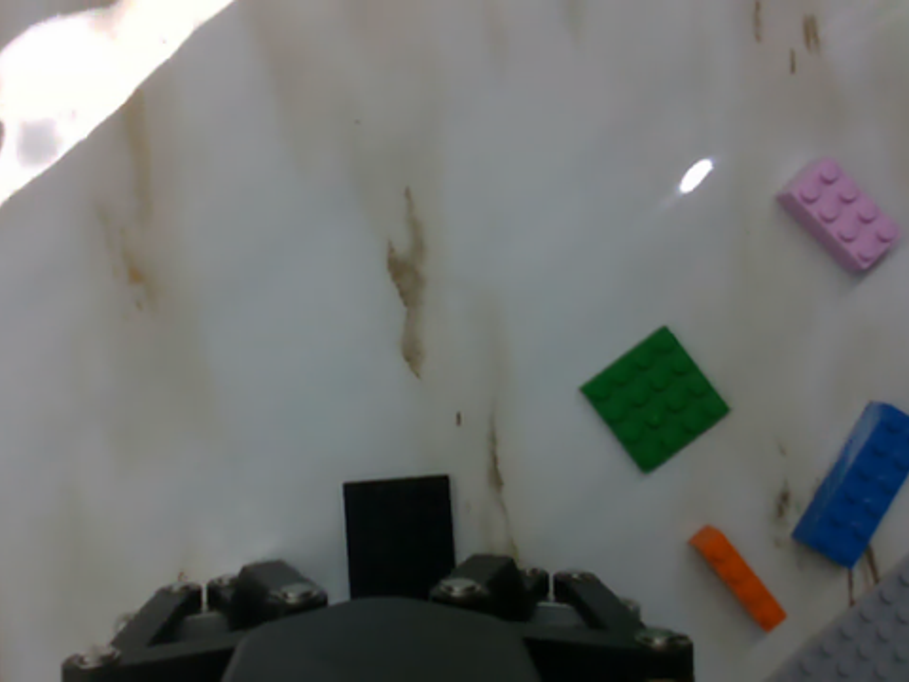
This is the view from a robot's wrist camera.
If the blue brick at <889, 436> were pushed sideways toward the image's nearest edge, would it go left or right?
right
If the robot kept only the left half of the image, would the blue brick at <889, 436> still be visible?
no
